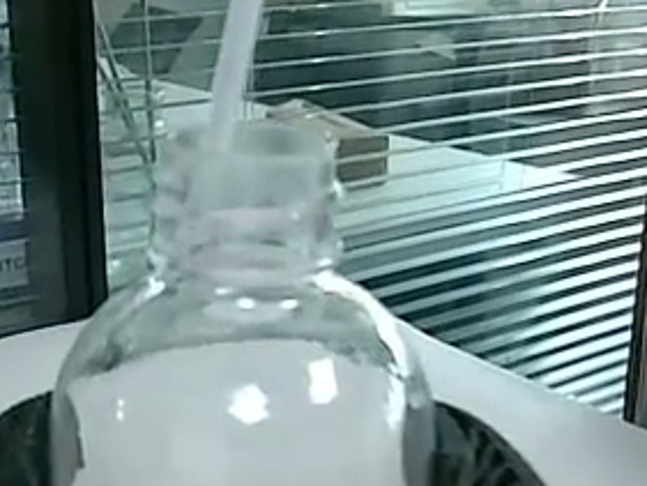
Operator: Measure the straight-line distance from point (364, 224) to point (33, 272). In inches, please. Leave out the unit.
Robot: 14.2
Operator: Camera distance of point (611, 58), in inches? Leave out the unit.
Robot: 46.2
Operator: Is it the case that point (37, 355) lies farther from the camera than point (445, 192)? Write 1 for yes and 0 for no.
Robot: 0
